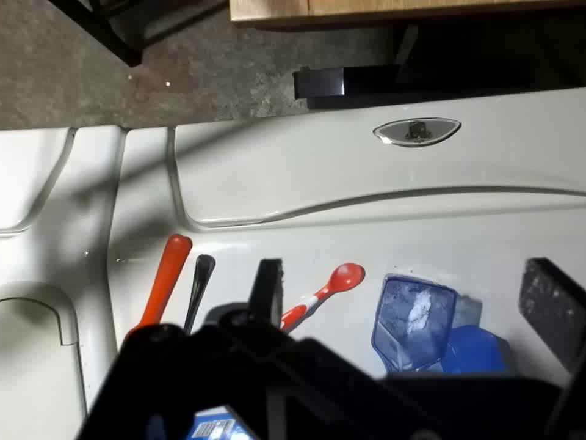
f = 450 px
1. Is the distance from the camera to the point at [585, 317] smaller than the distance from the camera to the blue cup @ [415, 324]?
yep
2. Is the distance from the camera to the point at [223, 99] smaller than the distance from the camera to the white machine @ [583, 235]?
nope
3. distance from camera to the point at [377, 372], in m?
0.462 m
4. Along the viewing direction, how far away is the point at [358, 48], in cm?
125.8 cm
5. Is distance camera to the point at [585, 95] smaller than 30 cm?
nope
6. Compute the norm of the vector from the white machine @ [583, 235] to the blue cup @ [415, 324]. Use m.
0.191 m
